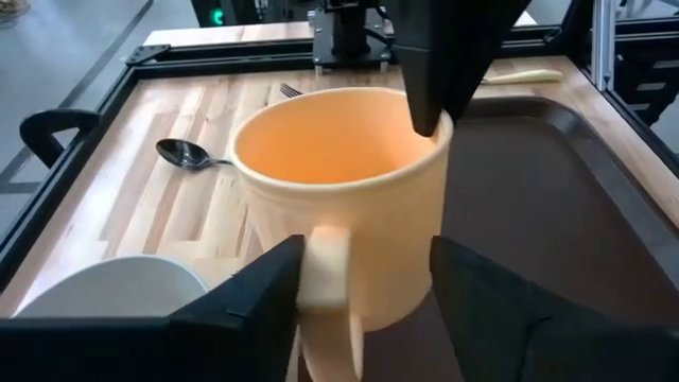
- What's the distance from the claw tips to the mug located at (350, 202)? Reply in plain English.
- It's 0.019 m.
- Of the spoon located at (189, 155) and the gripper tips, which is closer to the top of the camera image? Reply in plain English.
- The spoon located at (189, 155) is nearer the top of the camera image than the gripper tips.
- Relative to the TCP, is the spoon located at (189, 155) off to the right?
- no
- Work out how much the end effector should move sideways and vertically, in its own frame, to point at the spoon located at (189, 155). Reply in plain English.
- Shift 0.204 m left and 0.046 m down.
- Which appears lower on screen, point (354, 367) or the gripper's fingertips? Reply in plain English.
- Point (354, 367) is lower in the camera image.
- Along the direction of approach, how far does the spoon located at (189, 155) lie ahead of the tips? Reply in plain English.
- The spoon located at (189, 155): 0.327 m.
